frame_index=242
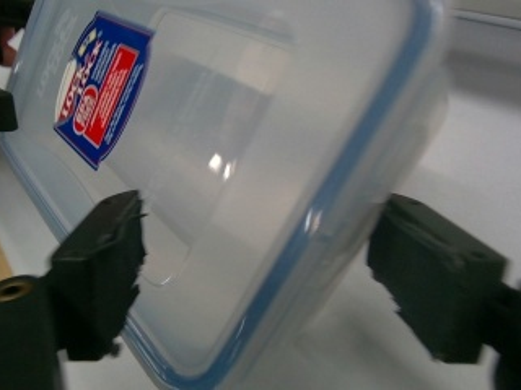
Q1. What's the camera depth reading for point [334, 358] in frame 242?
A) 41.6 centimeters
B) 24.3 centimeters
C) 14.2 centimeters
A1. C)

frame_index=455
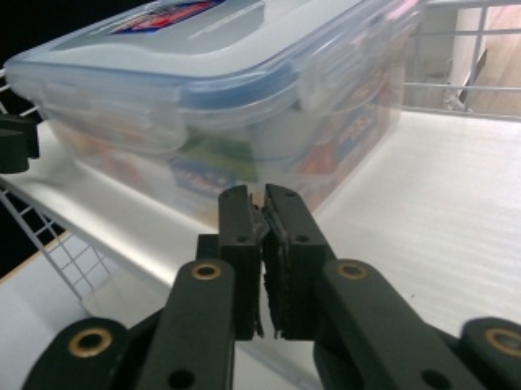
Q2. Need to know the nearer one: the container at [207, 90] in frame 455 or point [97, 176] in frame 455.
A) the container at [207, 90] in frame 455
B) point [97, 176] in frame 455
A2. A)

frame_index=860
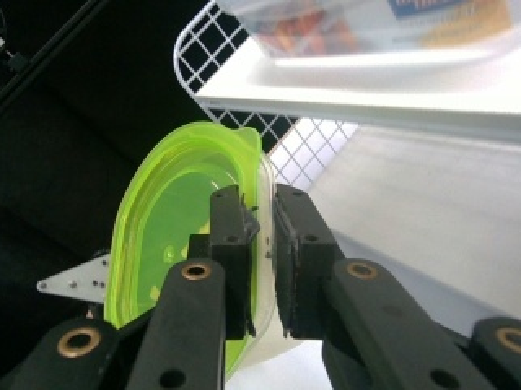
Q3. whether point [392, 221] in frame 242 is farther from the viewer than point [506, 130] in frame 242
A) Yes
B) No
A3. B)

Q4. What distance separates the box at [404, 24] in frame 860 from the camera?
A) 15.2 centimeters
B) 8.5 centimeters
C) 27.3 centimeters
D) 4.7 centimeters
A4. A)

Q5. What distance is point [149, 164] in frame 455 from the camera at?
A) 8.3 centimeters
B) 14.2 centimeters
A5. B)

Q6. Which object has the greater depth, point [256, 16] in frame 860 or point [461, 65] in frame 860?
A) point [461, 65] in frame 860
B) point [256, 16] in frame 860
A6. B)

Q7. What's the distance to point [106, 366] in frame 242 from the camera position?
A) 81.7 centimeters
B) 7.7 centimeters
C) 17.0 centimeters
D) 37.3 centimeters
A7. C)

